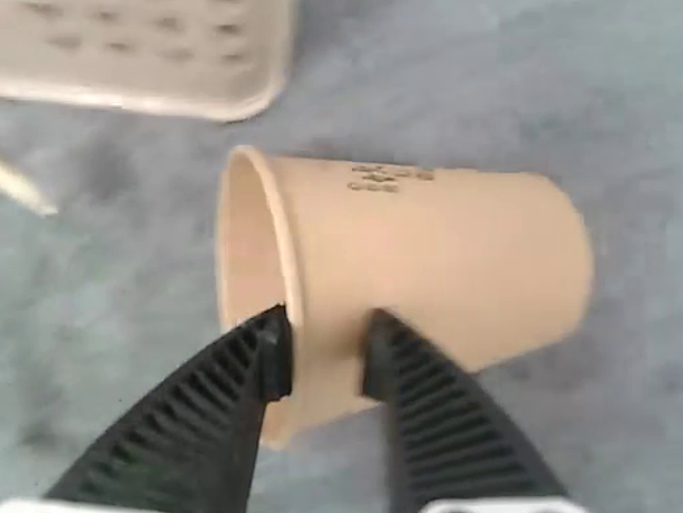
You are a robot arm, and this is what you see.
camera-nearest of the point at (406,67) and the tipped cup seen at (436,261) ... The tipped cup seen at (436,261)
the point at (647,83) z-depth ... 22.3 cm
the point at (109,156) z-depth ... 19.9 cm
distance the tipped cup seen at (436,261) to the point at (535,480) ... 6.7 cm
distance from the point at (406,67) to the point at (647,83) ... 9.3 cm
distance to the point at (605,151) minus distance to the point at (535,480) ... 13.0 cm
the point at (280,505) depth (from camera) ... 18.2 cm
